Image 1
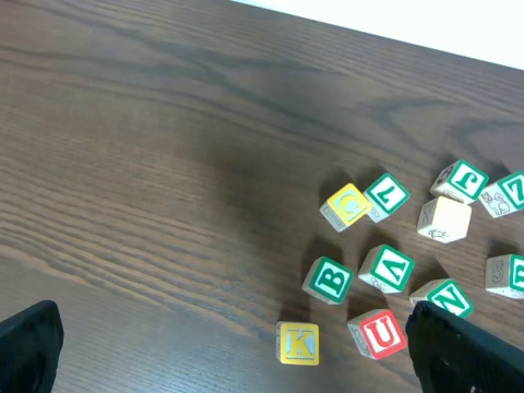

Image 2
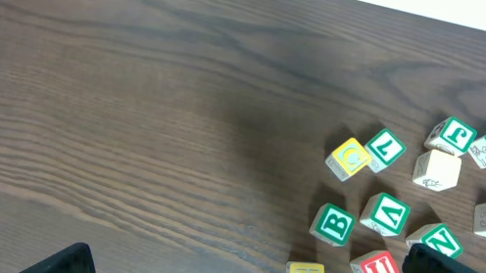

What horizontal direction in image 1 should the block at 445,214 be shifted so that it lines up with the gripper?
Left.
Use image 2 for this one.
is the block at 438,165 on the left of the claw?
No.
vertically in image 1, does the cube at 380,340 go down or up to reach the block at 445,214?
Up.
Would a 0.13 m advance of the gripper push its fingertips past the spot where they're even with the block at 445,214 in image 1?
No.
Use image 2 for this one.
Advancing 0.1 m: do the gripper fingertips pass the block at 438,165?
No.
